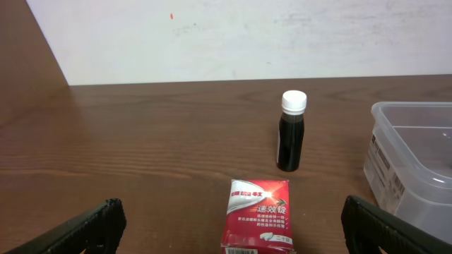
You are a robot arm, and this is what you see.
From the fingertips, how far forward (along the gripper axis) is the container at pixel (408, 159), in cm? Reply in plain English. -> The approach-axis offset between the TCP and the container at pixel (408, 159) is 9.6 cm.
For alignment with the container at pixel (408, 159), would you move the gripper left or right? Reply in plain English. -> With respect to the fingers, the container at pixel (408, 159) is located on the right.
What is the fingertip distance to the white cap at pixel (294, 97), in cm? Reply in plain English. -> Right now, the white cap at pixel (294, 97) is 21.4 cm from the gripper tips.
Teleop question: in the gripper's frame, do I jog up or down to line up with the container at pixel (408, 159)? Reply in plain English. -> In the tool frame, pointing straight at the container at pixel (408, 159) requires the gripper to move down.
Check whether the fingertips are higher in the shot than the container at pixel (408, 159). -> No.
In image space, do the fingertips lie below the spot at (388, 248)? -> No.
